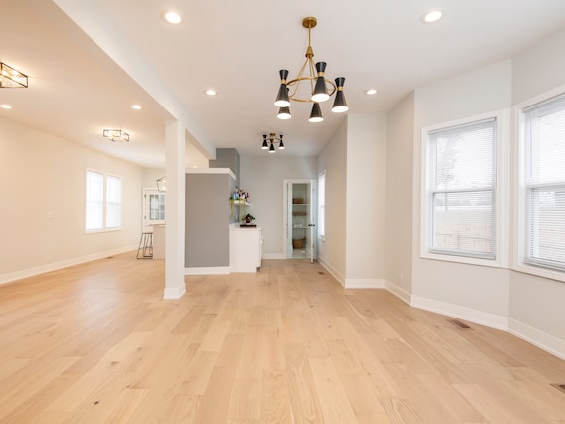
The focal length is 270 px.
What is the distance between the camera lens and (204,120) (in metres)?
4.83

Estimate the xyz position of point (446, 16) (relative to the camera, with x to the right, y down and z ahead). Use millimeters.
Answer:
(1408, -1692, 2396)

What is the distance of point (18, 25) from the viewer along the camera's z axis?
7.64ft

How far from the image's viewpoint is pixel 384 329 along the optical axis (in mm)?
2918

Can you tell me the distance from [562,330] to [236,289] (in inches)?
149

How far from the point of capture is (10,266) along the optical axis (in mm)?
4660

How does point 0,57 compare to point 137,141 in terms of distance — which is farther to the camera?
point 137,141

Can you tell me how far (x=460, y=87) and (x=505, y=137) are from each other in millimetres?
834

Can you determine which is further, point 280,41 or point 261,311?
point 261,311

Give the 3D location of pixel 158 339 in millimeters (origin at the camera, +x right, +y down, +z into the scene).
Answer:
(-1208, 1239, 2551)

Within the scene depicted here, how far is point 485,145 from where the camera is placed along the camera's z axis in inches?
126

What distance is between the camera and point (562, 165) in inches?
101

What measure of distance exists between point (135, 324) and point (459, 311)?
3749 mm

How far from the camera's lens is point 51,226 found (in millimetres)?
5599

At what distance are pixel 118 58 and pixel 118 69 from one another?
11cm

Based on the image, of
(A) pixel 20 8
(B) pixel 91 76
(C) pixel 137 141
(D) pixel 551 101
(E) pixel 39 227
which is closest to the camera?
(A) pixel 20 8

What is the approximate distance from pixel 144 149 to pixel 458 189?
697 cm

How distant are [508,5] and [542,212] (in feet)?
6.18

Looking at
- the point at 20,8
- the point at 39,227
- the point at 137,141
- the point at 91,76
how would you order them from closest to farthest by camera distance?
the point at 20,8 → the point at 91,76 → the point at 39,227 → the point at 137,141

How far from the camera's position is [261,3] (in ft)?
7.09

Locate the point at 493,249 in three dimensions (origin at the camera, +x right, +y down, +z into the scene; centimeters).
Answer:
(234, 42, 311)

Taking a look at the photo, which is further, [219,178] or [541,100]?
[219,178]

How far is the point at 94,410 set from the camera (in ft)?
5.24
